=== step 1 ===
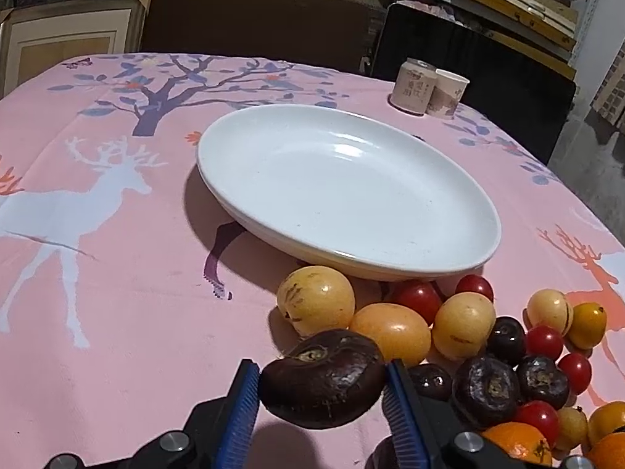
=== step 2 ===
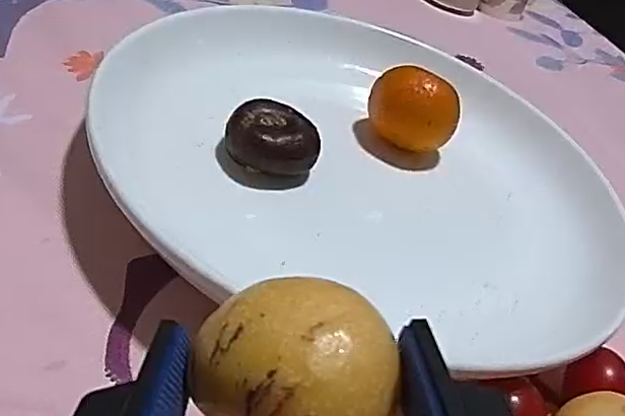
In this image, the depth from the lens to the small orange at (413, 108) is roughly 29.6 cm.
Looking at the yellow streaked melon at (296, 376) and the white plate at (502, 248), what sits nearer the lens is the yellow streaked melon.
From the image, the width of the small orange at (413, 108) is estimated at 4.6 cm.
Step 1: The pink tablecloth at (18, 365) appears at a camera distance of 14.0 cm.
